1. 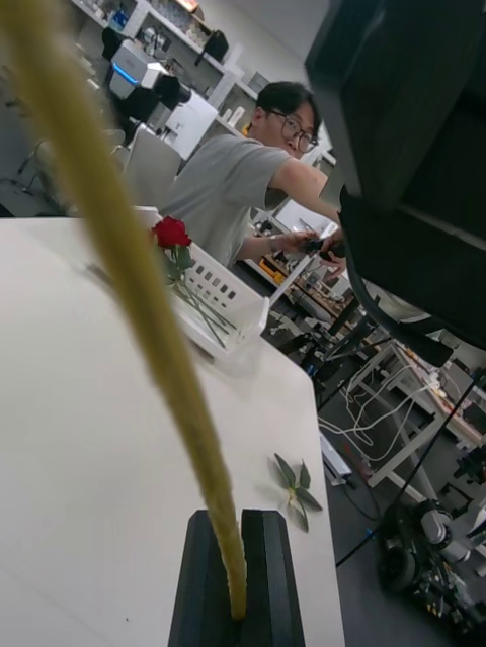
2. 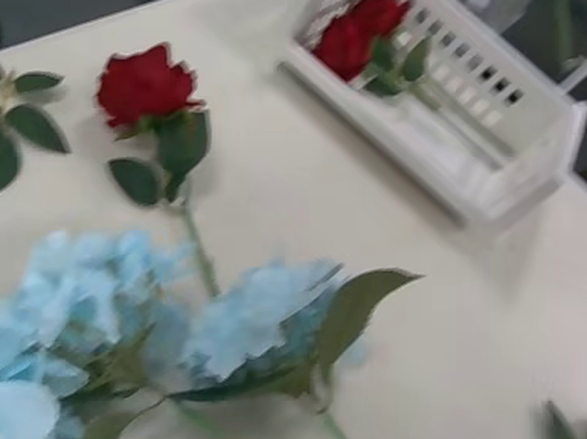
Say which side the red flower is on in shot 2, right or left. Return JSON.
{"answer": "left"}
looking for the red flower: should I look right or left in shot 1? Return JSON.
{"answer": "left"}
